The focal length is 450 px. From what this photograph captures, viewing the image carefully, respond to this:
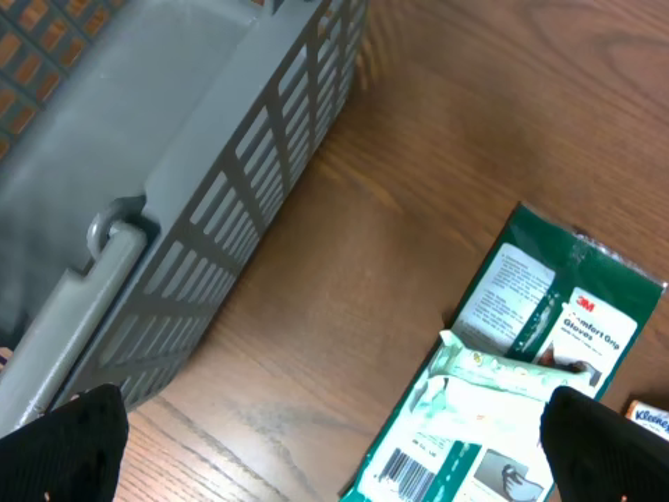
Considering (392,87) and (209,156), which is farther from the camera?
(392,87)

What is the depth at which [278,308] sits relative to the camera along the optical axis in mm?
398

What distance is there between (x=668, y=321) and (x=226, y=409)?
1.275 feet

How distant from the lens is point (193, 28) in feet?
1.407

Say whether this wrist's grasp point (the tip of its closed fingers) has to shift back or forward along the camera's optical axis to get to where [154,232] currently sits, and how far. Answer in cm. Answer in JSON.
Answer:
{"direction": "forward", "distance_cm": 4.4}

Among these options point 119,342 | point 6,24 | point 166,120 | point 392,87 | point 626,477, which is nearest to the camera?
point 626,477

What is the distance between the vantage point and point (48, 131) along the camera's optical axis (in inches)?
16.08

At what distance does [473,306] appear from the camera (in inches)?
15.17

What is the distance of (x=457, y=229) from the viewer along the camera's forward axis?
1.346 ft

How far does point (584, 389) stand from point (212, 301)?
30.0 centimetres

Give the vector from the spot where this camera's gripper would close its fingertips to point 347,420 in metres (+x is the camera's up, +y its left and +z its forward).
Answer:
(-0.108, -0.013, 0.284)

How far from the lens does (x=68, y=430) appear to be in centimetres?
7.8

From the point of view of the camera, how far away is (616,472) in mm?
72

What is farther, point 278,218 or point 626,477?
point 278,218

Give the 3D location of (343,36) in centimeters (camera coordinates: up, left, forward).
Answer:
(12.4, -0.5, 26.2)

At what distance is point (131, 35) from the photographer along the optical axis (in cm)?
42.7

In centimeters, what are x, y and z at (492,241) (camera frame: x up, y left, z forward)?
(0.8, -14.2, 40.8)

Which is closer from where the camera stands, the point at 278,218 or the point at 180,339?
the point at 180,339

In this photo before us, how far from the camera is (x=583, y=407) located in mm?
82

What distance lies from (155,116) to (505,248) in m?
0.336

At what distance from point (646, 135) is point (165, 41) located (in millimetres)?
465

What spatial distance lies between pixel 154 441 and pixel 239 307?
13.2cm

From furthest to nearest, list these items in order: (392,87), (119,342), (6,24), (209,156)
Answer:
(392,87)
(6,24)
(119,342)
(209,156)

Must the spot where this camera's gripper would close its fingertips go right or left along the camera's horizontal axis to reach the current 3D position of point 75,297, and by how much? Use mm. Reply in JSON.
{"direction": "left", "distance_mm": 75}

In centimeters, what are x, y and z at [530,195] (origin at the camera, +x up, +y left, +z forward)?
(5.0, -18.0, 41.6)

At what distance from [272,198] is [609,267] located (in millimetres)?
298

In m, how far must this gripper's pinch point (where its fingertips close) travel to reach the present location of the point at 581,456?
0.049
